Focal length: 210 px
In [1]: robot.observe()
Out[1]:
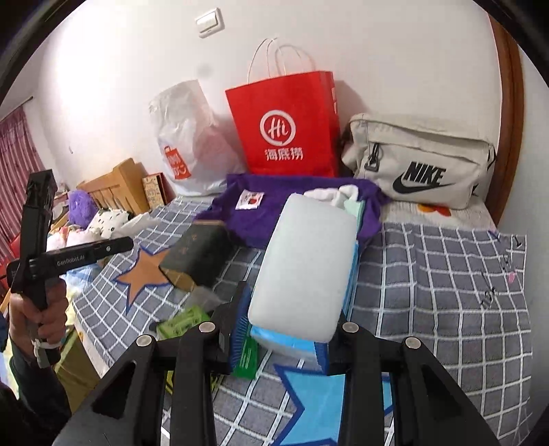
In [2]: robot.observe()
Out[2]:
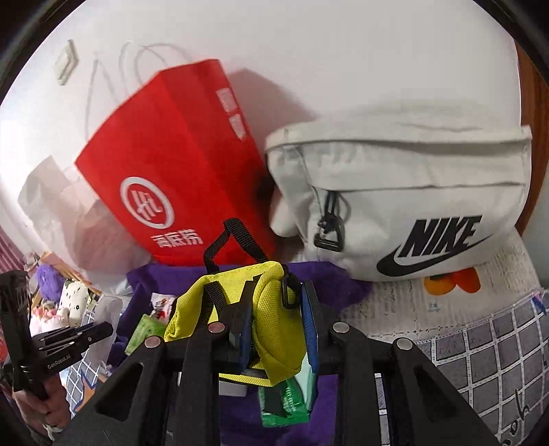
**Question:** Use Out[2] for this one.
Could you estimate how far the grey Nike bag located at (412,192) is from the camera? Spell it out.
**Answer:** One hundred forty-nine millimetres.

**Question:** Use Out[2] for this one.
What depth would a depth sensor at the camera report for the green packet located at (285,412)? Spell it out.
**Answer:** One hundred forty-five millimetres.

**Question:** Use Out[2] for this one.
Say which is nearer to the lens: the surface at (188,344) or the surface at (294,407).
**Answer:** The surface at (188,344).

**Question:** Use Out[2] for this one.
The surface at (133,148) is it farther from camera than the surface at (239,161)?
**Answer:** No.

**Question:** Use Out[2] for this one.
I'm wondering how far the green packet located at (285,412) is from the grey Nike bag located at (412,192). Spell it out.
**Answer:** Two hundred twenty-seven millimetres.

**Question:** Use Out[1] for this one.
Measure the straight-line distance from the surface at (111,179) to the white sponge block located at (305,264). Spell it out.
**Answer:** One thousand three hundred thirteen millimetres.

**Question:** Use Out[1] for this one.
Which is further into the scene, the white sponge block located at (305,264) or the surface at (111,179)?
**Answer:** The surface at (111,179).

